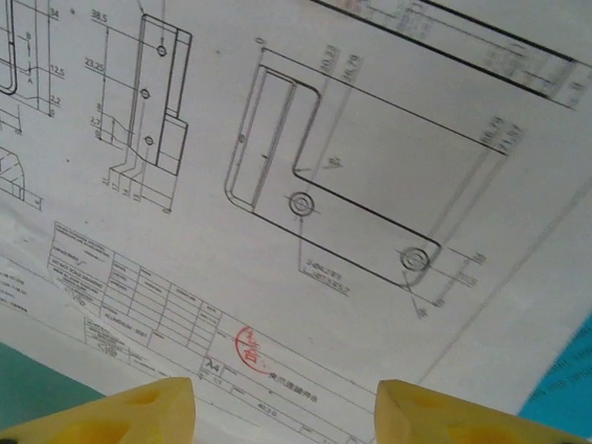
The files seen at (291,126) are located 76 millimetres from the end effector's fingertips.
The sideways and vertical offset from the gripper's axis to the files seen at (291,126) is 2 millimetres right and 50 millimetres up.
